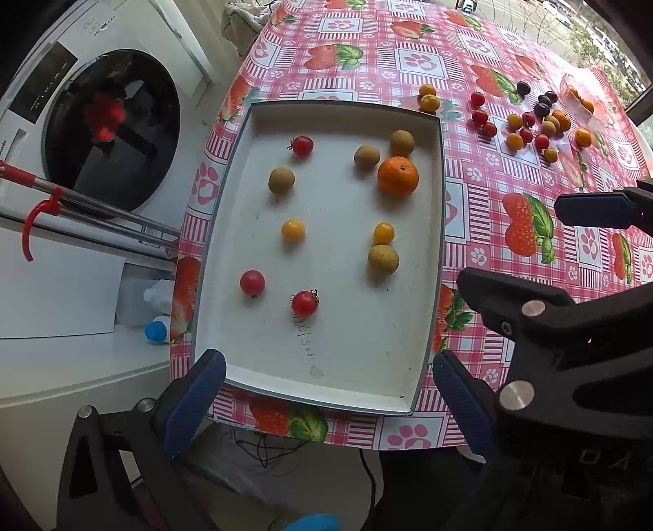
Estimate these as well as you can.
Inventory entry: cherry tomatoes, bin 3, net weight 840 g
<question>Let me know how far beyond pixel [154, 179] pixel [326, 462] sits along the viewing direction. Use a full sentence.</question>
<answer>Measured from the camera, pixel [326, 462] sits behind pixel [154, 179] by 11.1 cm.</answer>
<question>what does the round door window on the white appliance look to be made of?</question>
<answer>dark glass or plastic</answer>
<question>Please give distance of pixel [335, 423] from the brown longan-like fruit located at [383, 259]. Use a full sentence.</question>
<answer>Pixel [335, 423] and the brown longan-like fruit located at [383, 259] are 17.3 cm apart.</answer>
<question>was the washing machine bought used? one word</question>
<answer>Unknown</answer>
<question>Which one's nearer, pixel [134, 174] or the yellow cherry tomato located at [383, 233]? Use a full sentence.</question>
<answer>Of pixel [134, 174] and the yellow cherry tomato located at [383, 233], the lower depth value goes to the yellow cherry tomato located at [383, 233].</answer>
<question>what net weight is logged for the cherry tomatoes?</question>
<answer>The logged net weight is 840 g.</answer>
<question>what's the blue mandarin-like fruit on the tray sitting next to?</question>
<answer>That fruit is orange, not blue, and it's next to some small brown round fruits.</answer>
